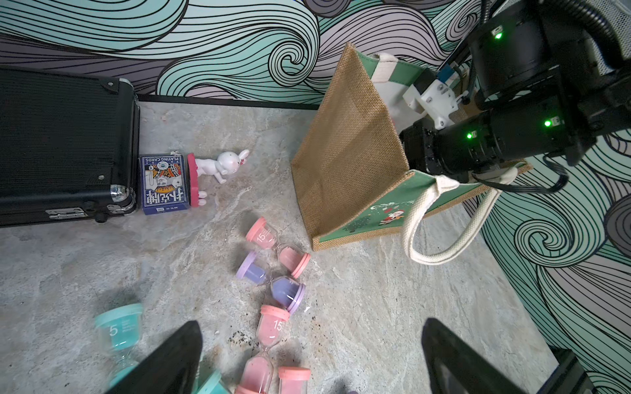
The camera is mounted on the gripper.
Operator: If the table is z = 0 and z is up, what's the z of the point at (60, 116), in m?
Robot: 0.060
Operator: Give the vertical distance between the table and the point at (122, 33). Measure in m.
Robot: 0.086
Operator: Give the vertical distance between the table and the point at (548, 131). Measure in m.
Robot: 0.308
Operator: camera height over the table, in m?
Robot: 0.367
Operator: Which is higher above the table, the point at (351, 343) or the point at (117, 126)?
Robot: point at (117, 126)
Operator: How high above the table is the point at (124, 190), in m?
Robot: 0.056
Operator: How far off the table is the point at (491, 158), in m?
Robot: 0.262
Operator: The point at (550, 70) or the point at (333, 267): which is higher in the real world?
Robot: point at (550, 70)
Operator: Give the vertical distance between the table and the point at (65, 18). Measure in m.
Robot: 0.095
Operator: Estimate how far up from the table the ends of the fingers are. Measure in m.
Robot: 0.266
